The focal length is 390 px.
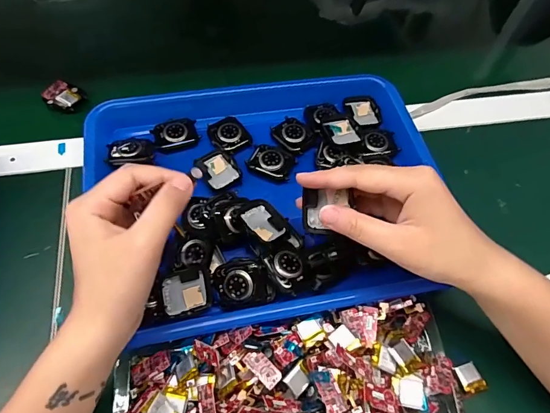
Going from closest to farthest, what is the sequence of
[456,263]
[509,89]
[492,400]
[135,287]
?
[135,287] → [456,263] → [492,400] → [509,89]

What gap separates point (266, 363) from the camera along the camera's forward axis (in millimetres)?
288

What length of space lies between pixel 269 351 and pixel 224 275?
0.068m

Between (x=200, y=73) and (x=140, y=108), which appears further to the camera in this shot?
(x=200, y=73)

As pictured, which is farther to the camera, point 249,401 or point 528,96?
point 528,96

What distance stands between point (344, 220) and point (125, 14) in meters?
1.284

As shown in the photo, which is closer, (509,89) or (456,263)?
(456,263)

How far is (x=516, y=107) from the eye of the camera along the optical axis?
1.689 feet

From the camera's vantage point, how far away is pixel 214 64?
125.7 cm

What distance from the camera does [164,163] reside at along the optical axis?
1.243 ft

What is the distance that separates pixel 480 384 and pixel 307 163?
23.8 centimetres

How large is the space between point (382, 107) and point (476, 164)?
124 millimetres

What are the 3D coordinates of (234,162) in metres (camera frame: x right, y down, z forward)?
(-0.040, -0.043, 0.386)

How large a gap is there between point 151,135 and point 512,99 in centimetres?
45.8

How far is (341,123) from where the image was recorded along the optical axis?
0.416 meters

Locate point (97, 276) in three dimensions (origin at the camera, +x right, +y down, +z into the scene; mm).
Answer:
(-105, 42, 225)

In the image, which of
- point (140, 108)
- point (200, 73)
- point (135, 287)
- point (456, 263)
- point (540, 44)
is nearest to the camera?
point (135, 287)

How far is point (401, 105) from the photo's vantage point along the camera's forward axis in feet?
1.381

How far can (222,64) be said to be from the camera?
126.8cm

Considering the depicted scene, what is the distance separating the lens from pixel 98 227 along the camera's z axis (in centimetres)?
22.8

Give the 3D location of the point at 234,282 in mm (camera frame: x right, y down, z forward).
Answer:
(-33, 60, 310)

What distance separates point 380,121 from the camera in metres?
0.431
